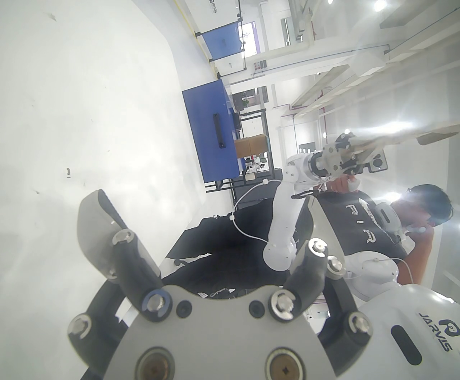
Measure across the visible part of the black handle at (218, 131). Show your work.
Actual size ≈ 14.2 cm
Edge pixels: (215, 113), (222, 148)
Size in pixels = √((222 - 215)² + (148 - 113)²) = 36 px
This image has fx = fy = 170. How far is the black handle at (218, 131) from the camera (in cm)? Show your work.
Depth = focal length × actual size / size in pixels = 170 × 14.2 / 36 = 67.1 cm
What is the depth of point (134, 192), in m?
0.30
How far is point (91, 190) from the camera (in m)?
0.22
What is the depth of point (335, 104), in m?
6.44
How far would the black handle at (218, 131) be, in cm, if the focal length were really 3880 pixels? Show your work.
Depth = focal length × actual size / size in pixels = 3880 × 14.2 / 36 = 1530.4 cm
